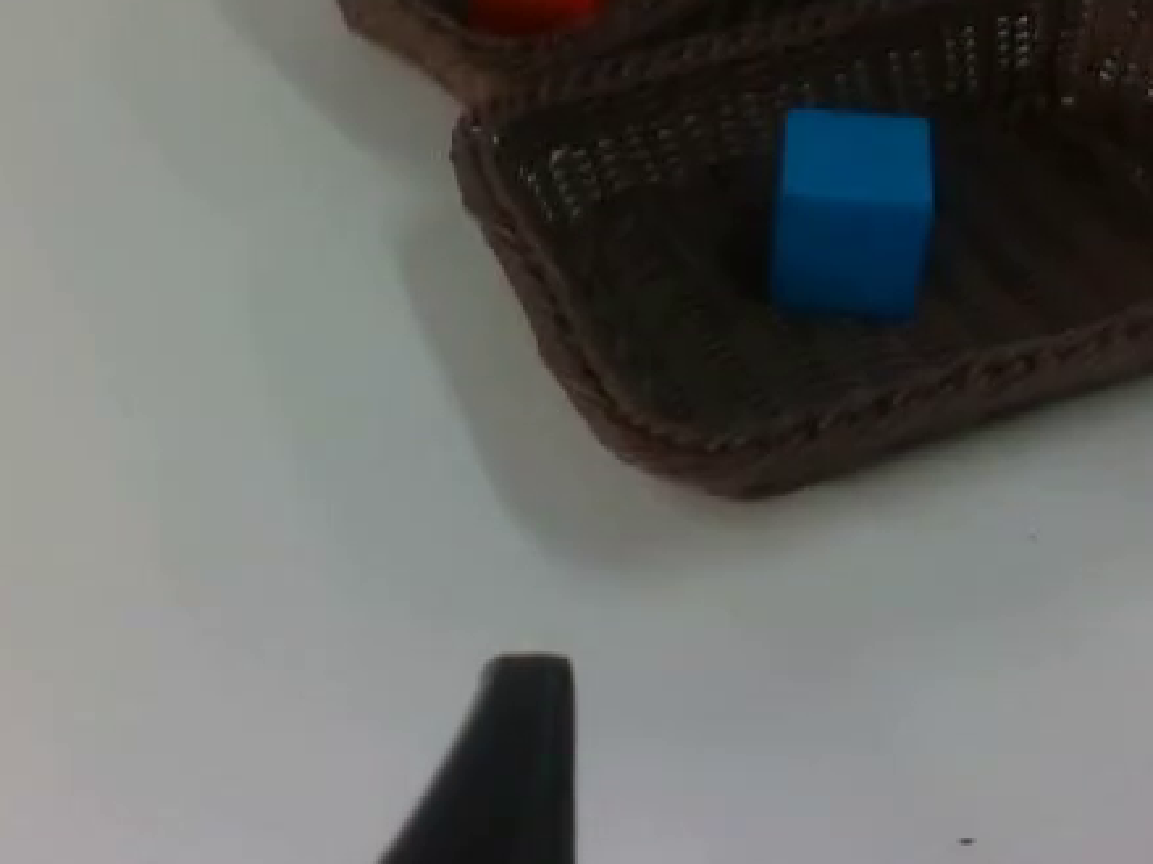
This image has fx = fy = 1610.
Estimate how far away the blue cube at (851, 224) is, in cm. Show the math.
Real size ~ 7.0 cm
Edges: (844, 316), (861, 112)
Apparent size = sqrt((861 - 844)**2 + (316 - 112)**2) = 205 px
Distance = focal length * real size / apparent size = 1610 * 7.0 / 205 = 55.0 cm
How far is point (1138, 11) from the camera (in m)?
0.616
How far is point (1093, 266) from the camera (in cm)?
57.4
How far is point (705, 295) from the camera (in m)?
0.569
